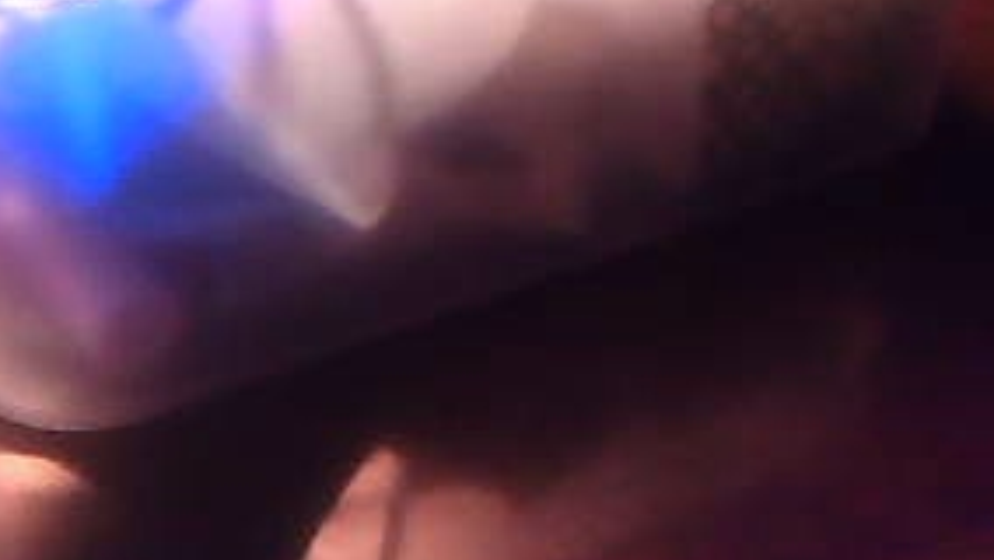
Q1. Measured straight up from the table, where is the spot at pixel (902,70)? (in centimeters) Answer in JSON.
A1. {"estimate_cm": 2.3}

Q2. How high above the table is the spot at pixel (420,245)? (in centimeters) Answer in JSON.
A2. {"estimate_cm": 2.0}

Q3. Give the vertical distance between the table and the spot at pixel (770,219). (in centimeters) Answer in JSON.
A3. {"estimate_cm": 0.0}

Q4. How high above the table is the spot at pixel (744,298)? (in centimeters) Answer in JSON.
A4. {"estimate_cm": 0.0}

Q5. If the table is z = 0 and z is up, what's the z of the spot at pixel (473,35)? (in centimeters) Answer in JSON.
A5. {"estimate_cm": 6.0}

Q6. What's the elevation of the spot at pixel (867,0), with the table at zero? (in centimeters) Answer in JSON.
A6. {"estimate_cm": 4.3}

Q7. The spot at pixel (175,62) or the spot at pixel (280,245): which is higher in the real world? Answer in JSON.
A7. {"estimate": "spot at pixel (175,62)"}

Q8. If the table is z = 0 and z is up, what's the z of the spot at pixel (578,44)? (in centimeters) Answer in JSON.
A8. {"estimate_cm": 5.2}

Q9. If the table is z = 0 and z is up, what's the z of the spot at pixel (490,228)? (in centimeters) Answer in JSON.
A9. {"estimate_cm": 1.9}

